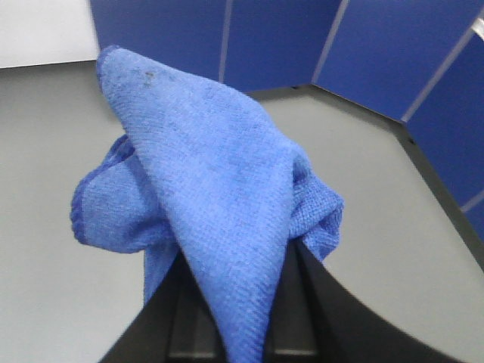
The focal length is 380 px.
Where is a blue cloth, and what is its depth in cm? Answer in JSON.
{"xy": [219, 190], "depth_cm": 10.2}
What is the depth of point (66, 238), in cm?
112.0
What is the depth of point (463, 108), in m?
1.251
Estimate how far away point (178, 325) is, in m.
0.080
